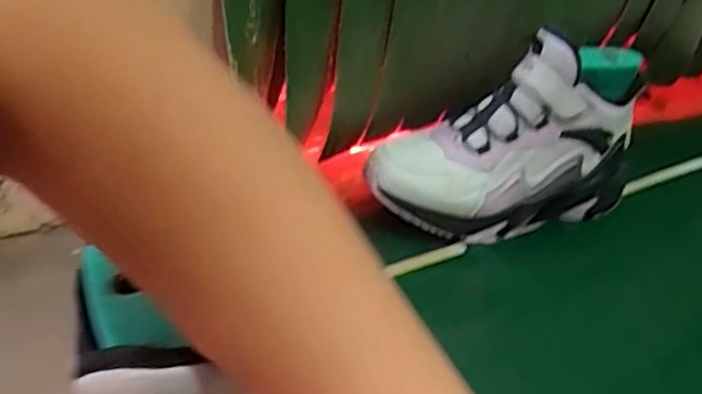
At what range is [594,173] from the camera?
2.158ft

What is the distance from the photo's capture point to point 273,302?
0.665 ft

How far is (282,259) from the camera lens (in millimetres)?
201

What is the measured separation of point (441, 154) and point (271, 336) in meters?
0.434

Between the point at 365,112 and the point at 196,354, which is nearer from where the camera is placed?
the point at 196,354

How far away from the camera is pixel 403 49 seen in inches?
24.52

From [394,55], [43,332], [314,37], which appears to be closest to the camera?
[43,332]

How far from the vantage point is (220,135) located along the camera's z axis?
18.9 centimetres

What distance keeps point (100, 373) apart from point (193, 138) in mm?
75

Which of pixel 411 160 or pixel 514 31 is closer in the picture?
pixel 411 160

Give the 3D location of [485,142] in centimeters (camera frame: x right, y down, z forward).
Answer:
(11.4, -4.6, 61.9)

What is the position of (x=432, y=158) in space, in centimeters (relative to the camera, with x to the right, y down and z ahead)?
(6.9, -3.2, 61.6)

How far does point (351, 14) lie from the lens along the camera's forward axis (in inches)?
22.47

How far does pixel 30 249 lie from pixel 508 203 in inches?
15.02

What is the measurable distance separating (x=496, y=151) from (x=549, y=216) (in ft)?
0.287

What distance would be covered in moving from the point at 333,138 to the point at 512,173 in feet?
0.518

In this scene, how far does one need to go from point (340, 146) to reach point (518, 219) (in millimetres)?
169

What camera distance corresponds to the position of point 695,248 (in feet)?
3.734

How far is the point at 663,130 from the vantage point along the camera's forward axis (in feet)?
2.985

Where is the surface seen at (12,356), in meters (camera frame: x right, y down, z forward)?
(-0.201, 0.095, 0.430)

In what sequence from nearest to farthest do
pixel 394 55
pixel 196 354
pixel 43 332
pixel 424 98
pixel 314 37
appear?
pixel 196 354 < pixel 43 332 < pixel 314 37 < pixel 394 55 < pixel 424 98

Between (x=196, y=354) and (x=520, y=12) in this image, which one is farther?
(x=520, y=12)

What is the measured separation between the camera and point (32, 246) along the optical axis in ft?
1.699
